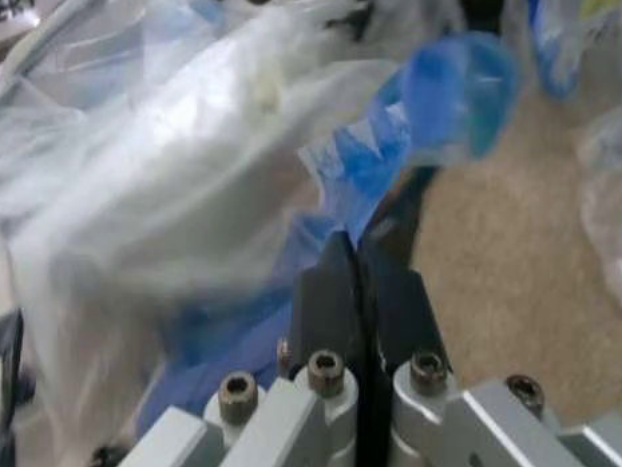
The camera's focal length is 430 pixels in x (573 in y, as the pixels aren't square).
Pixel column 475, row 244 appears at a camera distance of 566 millimetres.
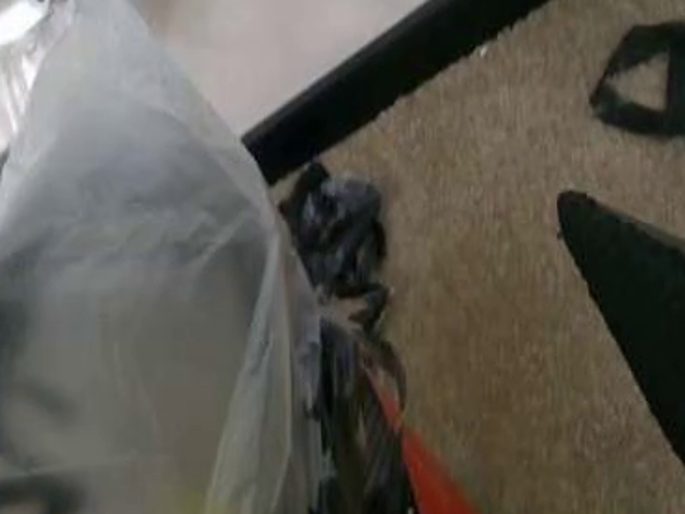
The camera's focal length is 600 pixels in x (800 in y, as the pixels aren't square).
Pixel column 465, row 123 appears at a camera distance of 462 millimetres.
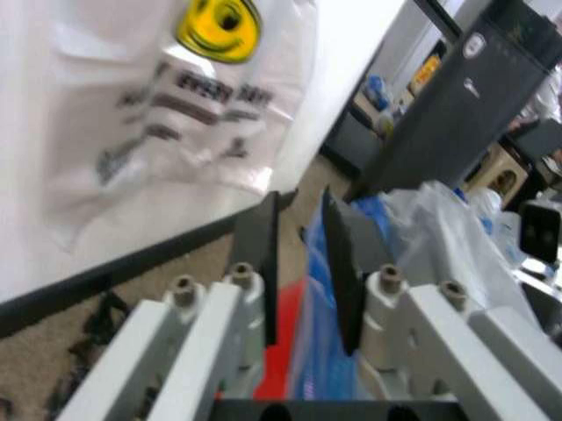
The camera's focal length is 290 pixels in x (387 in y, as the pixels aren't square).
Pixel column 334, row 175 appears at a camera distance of 1208 millimetres.
